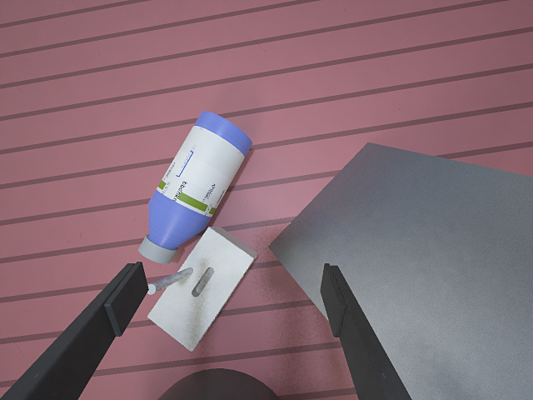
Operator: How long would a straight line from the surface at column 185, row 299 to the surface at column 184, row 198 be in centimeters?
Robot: 8 cm
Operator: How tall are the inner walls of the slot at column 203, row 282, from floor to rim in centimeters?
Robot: 1 cm
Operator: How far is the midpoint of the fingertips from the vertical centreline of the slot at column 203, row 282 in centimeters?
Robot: 5 cm
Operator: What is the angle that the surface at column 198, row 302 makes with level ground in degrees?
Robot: 0°
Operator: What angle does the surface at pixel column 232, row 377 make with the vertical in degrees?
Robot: 8°
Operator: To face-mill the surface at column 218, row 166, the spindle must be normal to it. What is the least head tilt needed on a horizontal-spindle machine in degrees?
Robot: 48°
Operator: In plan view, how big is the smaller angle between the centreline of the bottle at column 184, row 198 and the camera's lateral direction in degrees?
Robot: 62°
